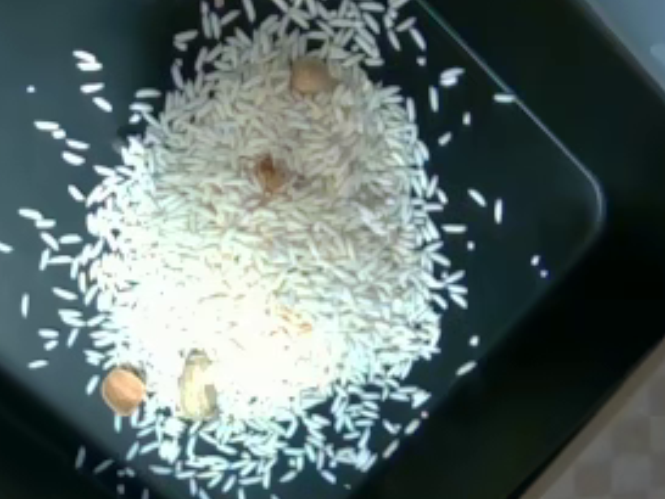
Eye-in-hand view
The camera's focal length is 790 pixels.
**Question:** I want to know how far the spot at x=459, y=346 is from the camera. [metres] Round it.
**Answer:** 0.25 m, roughly.

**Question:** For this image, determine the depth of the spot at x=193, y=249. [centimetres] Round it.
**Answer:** Depth: 22 cm.

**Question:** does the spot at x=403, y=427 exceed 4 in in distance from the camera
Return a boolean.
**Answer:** True

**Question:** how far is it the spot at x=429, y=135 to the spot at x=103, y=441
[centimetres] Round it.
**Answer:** Around 13 cm.

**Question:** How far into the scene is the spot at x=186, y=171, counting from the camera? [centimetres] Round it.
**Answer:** Approximately 22 cm.

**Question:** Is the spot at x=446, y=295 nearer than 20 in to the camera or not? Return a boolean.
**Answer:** True

